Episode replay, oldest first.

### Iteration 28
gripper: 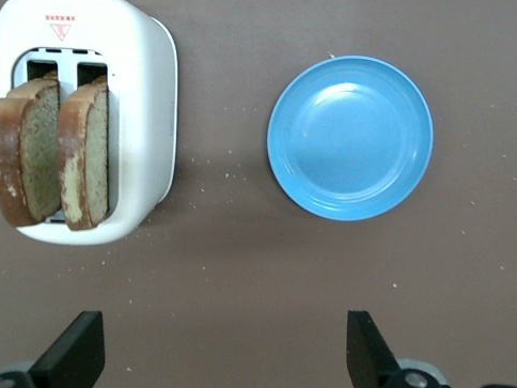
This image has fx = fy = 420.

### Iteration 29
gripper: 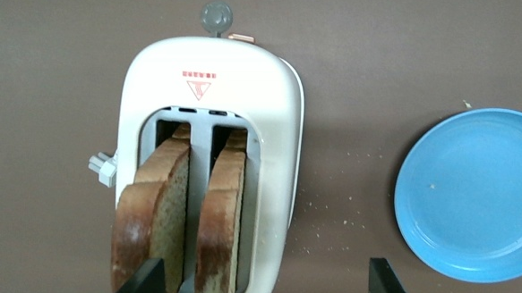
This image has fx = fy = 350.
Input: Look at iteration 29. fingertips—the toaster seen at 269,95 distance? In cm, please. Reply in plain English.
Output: Around 11.9 centimetres, I'd say.
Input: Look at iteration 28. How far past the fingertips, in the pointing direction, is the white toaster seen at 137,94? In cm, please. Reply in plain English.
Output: Roughly 19.6 centimetres ahead of the tips.

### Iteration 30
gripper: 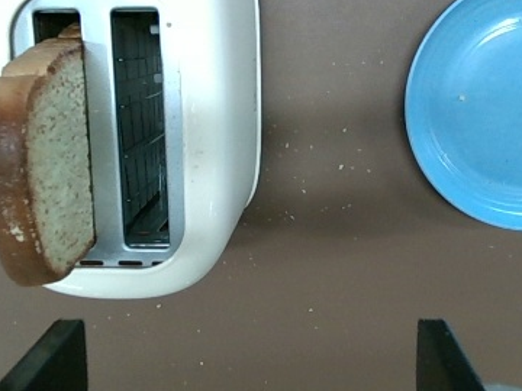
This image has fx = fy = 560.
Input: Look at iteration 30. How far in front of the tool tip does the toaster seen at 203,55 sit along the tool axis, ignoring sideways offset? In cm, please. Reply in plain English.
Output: Estimated 13.3 centimetres.
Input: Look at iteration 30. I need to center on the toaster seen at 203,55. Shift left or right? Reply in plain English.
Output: Left, no doubt.
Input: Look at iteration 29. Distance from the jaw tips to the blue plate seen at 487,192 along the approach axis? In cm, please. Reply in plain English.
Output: Something like 23.0 centimetres.
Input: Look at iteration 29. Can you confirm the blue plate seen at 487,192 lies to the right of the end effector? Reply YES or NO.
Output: YES
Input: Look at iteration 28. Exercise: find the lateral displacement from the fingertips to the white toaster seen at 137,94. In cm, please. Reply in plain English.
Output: That's 8.8 centimetres left.
